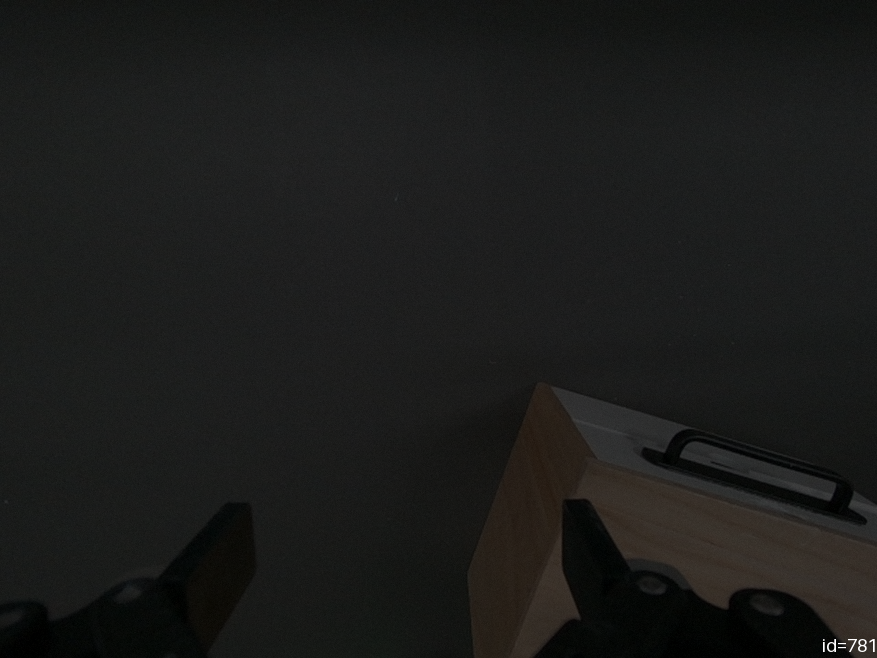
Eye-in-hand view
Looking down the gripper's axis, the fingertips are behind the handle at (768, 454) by 28.8 cm.
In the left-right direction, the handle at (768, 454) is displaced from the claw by 29.2 cm right.
